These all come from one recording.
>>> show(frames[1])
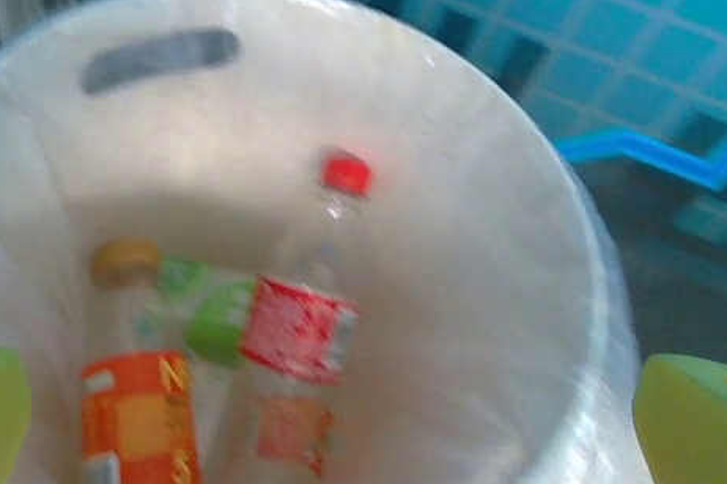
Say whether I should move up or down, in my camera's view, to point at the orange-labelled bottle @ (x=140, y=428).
Going by the hand-eye camera, the hand must shift toward the orange-labelled bottle @ (x=140, y=428) down.

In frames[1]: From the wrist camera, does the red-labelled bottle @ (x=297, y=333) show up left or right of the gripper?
Compared with the jaws, the red-labelled bottle @ (x=297, y=333) is off to the left.

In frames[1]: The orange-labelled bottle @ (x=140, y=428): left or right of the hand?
With respect to the fingers, the orange-labelled bottle @ (x=140, y=428) is located on the left.

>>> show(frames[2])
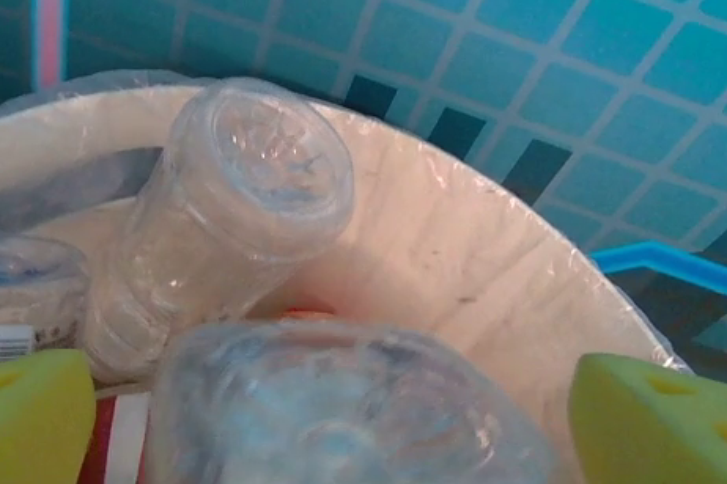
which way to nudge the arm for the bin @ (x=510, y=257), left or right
With the gripper as reference, the bin @ (x=510, y=257) sits to the right.

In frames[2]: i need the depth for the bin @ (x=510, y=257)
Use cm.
The distance between the lens and the bin @ (x=510, y=257) is 23.7 cm.

